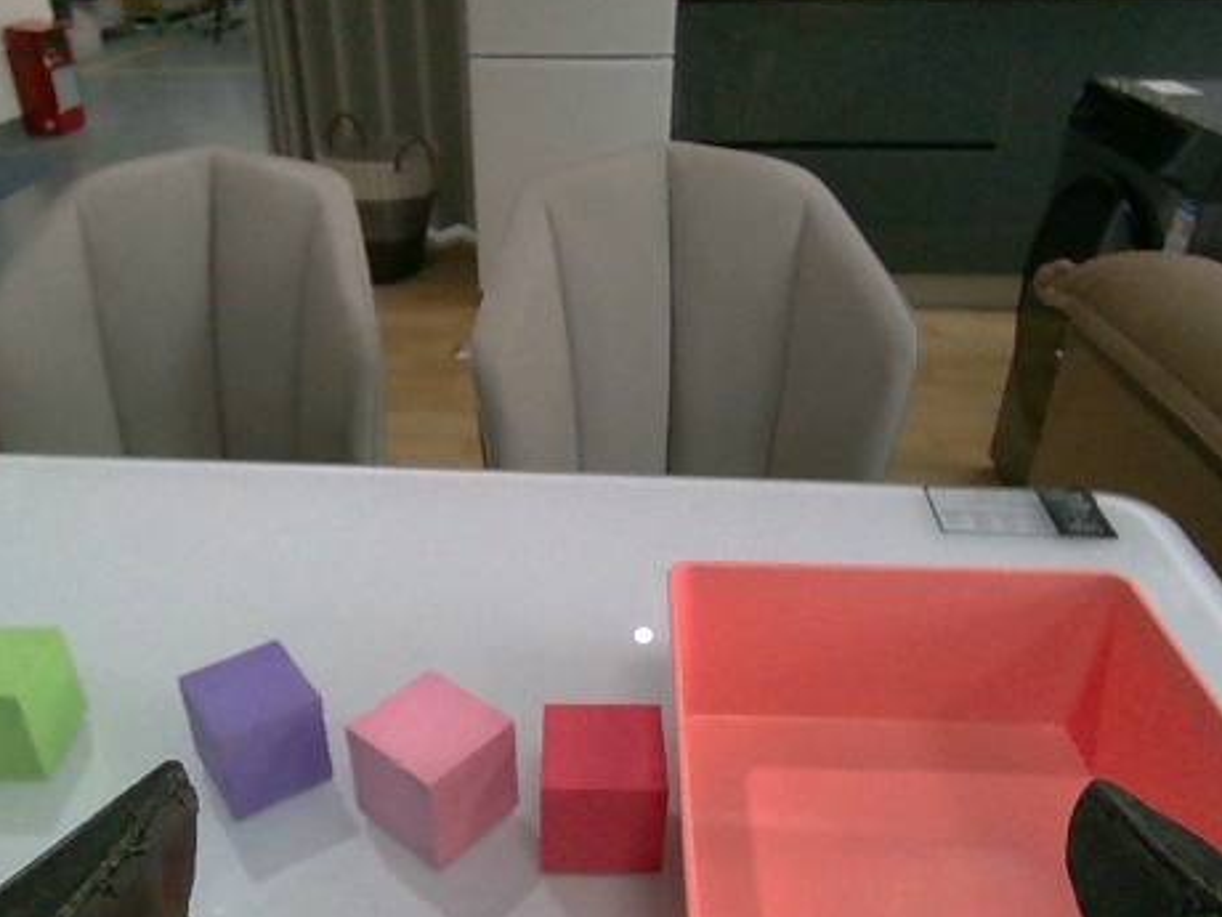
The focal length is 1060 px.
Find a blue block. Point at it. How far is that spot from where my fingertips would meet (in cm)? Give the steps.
Where the fingertips would meet: pixel (628, 811), depth ≈ 10.0 cm
Blue block: pixel (259, 713), depth ≈ 55.2 cm
Ahead = object depth - fingertip depth = 55.2 - 10.0 = 45.2 cm
Right of the fingertips ≈ -15.7 cm
Down from the fingertips ≈ 5.1 cm
Total distance = sqrt(ahead^2 + right^2 + down^2) = sqrt(45.2^2 + (-15.7)^2 + 5.1^2) = 48.1 cm
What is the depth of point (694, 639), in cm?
60.7
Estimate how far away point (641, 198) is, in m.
1.012
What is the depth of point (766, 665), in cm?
61.3
